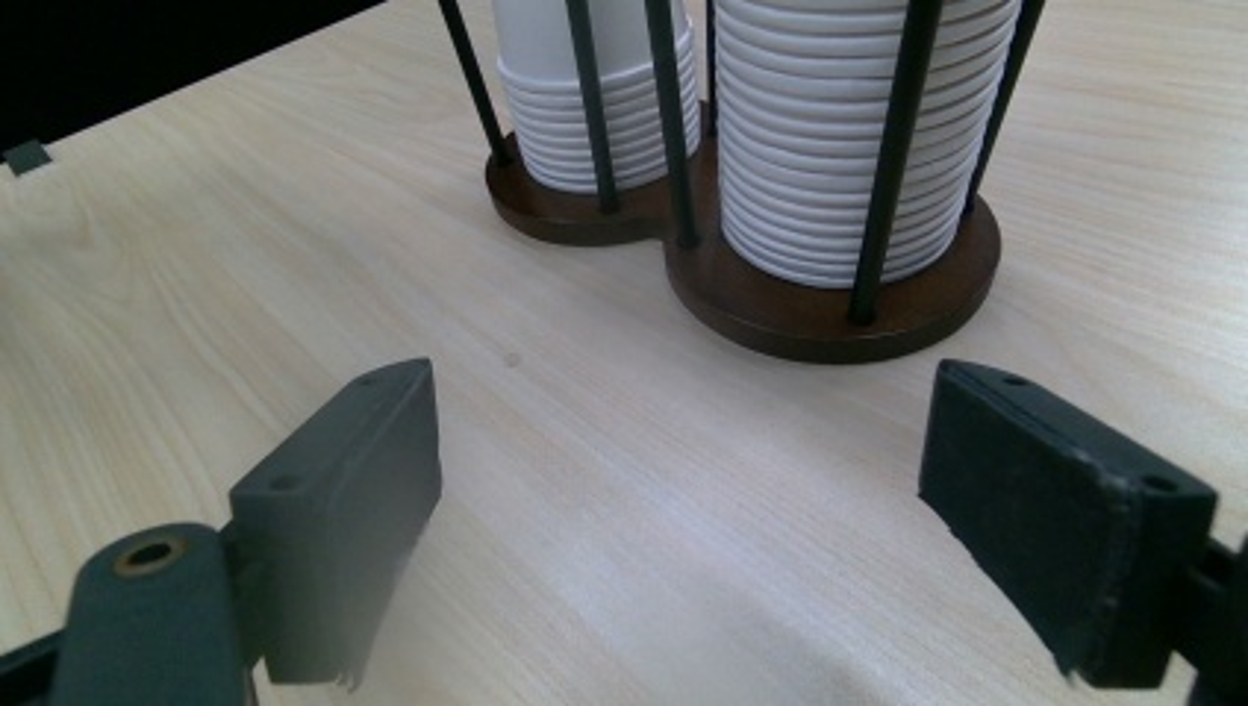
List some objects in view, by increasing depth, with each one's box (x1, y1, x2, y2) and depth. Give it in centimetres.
- white paper cup stack: [715, 0, 1018, 288]; 15.1 cm
- brown wooden cup holder: [486, 135, 1001, 365]; 19.0 cm
- white paper cup stack: [494, 0, 701, 194]; 21.8 cm

